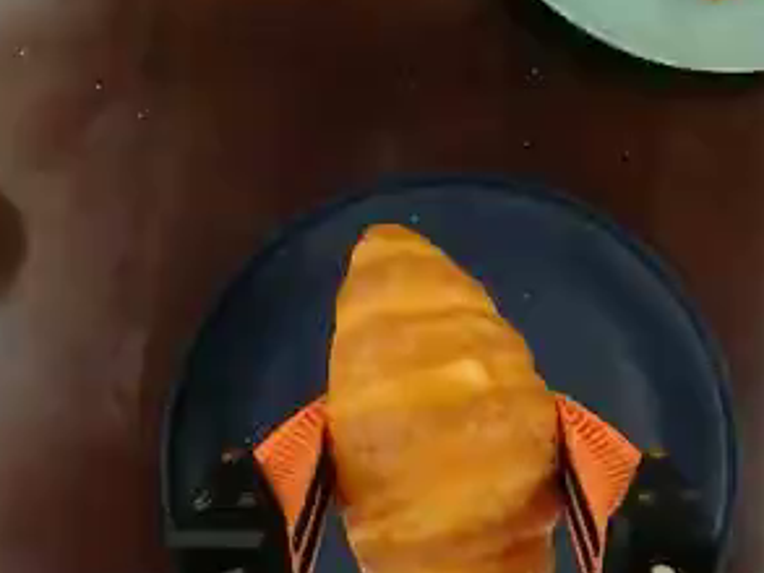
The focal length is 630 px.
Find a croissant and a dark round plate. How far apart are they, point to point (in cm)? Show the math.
Croissant: pixel (439, 402), depth ~ 15.9 cm
Dark round plate: pixel (619, 342), depth ~ 29.7 cm
Difference in the image plane ~ 8.5 cm
Depth difference = 29.7 - 15.9 = 13.8 cm
Total distance = sqrt(difference in the image plane**2 + depth difference**2) = sqrt(8.5**2 + 13.8**2) = 16.2 cm
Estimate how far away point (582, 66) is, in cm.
30.6
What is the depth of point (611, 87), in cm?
30.7
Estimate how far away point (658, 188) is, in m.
0.306
